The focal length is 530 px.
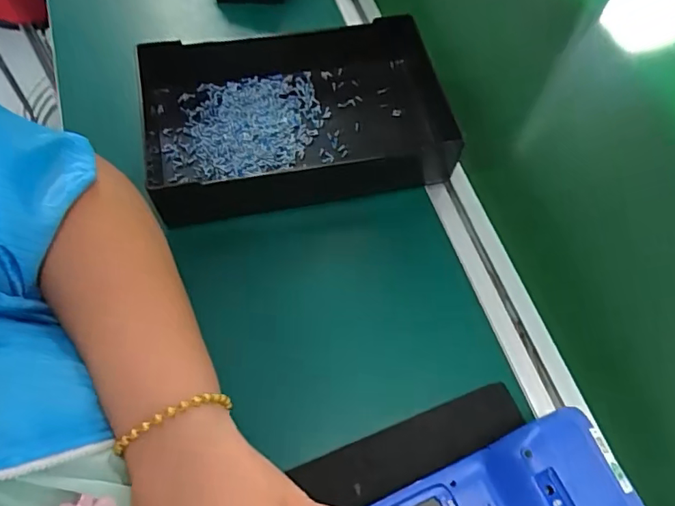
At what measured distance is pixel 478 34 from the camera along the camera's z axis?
943 millimetres

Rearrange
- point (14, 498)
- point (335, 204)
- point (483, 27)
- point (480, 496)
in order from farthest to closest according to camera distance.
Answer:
point (483, 27) → point (335, 204) → point (480, 496) → point (14, 498)

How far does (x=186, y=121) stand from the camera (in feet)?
1.603

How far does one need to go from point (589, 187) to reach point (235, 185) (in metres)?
0.903

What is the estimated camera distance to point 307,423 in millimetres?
521

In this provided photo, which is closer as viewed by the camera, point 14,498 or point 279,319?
point 14,498

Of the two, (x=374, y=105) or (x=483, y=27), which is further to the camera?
(x=483, y=27)

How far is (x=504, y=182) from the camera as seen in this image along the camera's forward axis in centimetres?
121.4

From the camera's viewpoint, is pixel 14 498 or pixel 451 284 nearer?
pixel 14 498

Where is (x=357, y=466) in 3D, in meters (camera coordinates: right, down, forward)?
(0.014, 0.147, 0.359)

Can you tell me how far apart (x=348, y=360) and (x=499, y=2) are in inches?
25.90

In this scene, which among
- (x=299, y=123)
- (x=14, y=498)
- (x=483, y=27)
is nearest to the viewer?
(x=14, y=498)

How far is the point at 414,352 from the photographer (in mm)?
494

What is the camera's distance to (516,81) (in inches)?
40.88

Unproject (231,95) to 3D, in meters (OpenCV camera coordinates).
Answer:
(-0.098, -0.147, 0.506)

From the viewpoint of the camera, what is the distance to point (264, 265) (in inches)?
18.87

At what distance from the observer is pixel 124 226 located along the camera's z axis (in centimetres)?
34.7

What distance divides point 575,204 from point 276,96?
0.833 metres

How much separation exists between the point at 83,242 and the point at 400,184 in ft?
0.828

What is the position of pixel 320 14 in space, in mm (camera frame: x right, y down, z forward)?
(-17, -246, 557)

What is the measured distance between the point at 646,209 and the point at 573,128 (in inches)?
9.61

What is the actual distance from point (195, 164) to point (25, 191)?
0.174 metres

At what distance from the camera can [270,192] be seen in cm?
43.3
